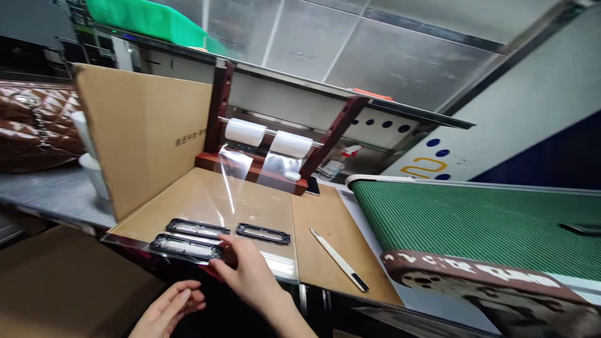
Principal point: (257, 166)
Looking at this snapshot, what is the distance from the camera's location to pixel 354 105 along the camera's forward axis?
364 mm

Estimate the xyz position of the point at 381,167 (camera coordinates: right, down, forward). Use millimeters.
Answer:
(561, 5, 663)

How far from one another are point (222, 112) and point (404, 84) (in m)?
0.59

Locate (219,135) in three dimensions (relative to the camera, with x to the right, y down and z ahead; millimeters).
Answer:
(-140, -148, 529)

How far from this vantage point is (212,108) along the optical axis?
0.43 metres

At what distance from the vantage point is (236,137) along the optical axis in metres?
0.46

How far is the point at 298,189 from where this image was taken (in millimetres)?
498

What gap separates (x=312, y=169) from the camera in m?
0.50

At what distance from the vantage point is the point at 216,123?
1.520ft

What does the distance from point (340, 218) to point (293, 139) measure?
1.170ft

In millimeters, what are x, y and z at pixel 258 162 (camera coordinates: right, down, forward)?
(1, -20, 517)

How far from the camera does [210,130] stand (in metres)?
0.48

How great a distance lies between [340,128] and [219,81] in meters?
0.36

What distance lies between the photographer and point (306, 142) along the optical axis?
44.0cm

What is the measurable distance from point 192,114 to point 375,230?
0.63 m

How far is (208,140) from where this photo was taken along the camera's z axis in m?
0.51
